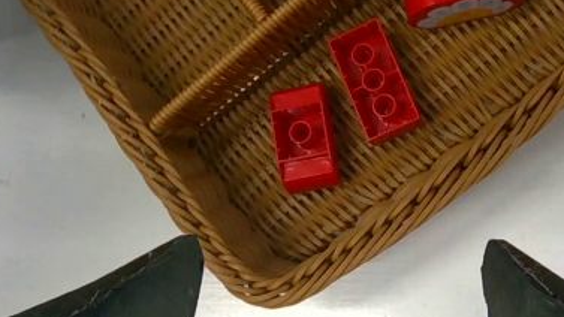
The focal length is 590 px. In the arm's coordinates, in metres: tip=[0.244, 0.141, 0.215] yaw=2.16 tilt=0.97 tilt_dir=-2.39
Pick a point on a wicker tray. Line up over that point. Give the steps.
Wicker tray: pixel (177, 8)
Where the gripper would land: (438, 238)
Gap right in the picture ≈ -0.163 m
Gap up in the picture ≈ 0.146 m
Picture right, in the arm's axes = (cos(yaw), sin(yaw)) = (cos(2.16), sin(2.16)) = (-0.556, 0.831)
Picture up, in the arm's axes = (-sin(yaw), cos(yaw)) = (-0.831, -0.556)
Move = gap right × picture right + gap up × picture up = -0.163 × (-0.556, 0.831) + 0.146 × (-0.831, -0.556) = (-0.031, -0.217) m
Goal = tip + move = (0.244, 0.141) + (-0.031, -0.217) = (0.213, -0.076) m
Distance to move = √((-0.031)² + (-0.217)²) = 0.219 m
Already lined up (within 0.02 m)? 0.219 ≥ 0.02, so no
